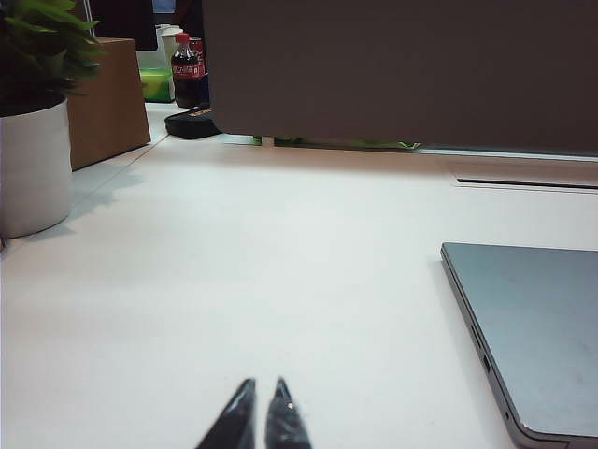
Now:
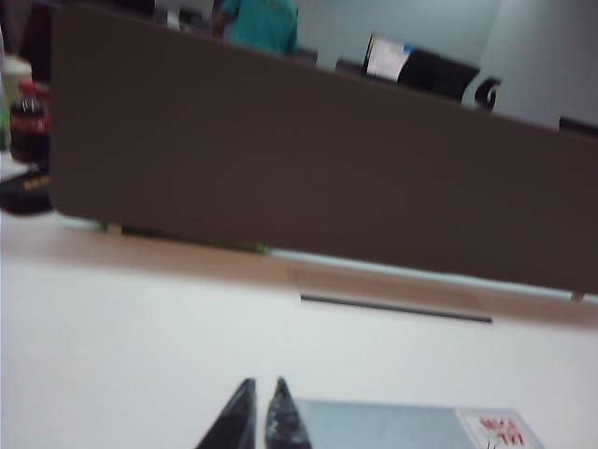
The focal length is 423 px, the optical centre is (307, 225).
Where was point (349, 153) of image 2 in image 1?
[501, 14]
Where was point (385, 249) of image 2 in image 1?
[554, 127]
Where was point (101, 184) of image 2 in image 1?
[252, 97]
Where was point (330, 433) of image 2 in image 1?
[511, 271]
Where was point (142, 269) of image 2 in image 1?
[296, 168]
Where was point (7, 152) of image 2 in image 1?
[173, 101]
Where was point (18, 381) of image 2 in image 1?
[207, 237]
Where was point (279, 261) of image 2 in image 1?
[429, 156]
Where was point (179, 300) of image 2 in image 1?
[333, 186]
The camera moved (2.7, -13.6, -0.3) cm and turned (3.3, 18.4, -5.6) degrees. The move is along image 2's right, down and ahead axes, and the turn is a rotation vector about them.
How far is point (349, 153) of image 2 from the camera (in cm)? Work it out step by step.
In image 1: (501, 14)
Lens distortion: small
Corrected for the turn = (501, 14) rotated by (-3.3, -18.4, 5.6) degrees = (367, 72)
Parallax in y = 72 - 153 = -81 px
Pixels from centre = 72 - 225 = -153 px
Depth = (focal length * move down - pixels from centre * move ahead) / parallax = (423 * (-13.6) - (-153) * (-0.3)) / (-81) = (-5752.8 - 45.9) / (-81) = -5798.7 / (-81) = 71.6 cm
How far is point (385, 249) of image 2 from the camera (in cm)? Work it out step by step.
In image 1: (554, 127)
Lens distortion: small
Corrected for the turn = (554, 127) rotated by (-3.3, -18.4, 5.6) degrees = (401, 178)
Parallax in y = 178 - 249 = -71 px
Pixels from centre = 178 - 225 = -47 px
Depth = (focal length * move down - pixels from centre * move ahead) / parallax = (423 * (-13.6) - (-47) * (-0.3)) / (-71) = (-5752.8 - 14.1) / (-71) = -5766.9 / (-71) = 81.2 cm
